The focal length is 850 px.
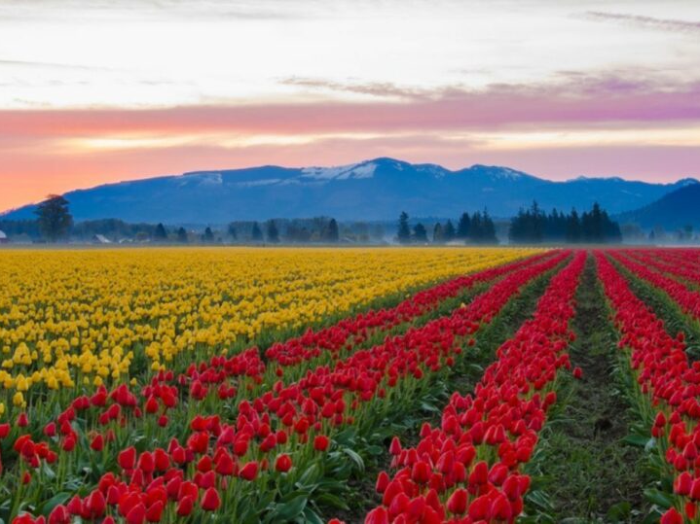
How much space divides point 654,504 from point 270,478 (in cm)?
319

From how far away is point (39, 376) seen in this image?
854 centimetres

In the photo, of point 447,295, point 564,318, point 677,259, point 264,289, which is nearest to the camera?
point 564,318

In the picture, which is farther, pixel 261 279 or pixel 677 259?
pixel 677 259

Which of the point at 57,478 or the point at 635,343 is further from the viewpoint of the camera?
the point at 635,343

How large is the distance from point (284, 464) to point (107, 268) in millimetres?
34121

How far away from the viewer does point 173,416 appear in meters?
8.15

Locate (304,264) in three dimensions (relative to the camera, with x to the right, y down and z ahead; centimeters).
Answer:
(-235, 15, 4398)

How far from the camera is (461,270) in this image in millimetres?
37038

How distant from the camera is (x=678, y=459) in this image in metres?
5.72

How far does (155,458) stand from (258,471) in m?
0.91

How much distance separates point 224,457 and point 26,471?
1.45 m

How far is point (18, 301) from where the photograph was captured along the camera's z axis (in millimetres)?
21700

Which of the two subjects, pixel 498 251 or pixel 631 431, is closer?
pixel 631 431

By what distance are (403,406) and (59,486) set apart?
14.6ft

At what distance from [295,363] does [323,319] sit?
7.73 meters

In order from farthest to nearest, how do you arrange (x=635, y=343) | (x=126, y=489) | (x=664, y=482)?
1. (x=635, y=343)
2. (x=664, y=482)
3. (x=126, y=489)

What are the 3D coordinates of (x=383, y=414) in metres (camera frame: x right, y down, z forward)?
(0.34, 1.56, 8.74)

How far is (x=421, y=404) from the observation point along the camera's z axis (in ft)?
33.2

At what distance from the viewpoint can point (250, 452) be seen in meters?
6.39

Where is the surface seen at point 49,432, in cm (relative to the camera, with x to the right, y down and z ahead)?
(-243, 138, 691)

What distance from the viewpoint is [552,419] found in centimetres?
997

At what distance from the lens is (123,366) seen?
954cm
